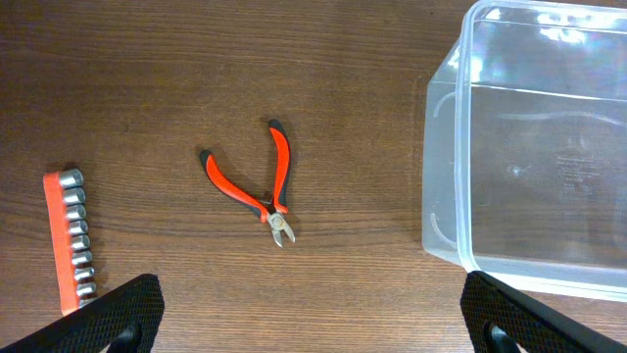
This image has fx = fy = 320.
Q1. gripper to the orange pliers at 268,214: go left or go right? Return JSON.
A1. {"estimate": "left"}

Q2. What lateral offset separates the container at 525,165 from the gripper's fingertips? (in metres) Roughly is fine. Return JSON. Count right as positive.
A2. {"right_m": 0.20}

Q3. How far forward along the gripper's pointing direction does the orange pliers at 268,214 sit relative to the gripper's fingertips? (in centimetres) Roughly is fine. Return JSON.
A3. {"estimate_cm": 16}

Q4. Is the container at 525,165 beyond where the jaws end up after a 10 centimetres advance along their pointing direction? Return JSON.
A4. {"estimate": true}

